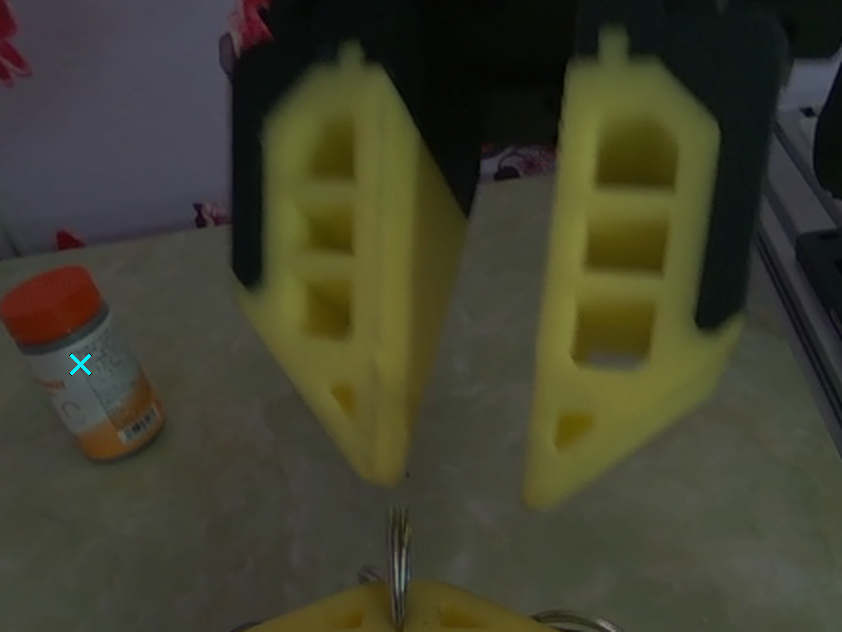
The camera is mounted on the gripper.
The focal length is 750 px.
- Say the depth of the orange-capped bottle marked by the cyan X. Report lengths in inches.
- 16.0 inches
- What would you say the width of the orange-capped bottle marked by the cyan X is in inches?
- 1.9 inches
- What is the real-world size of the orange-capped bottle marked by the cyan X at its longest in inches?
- 4.5 inches
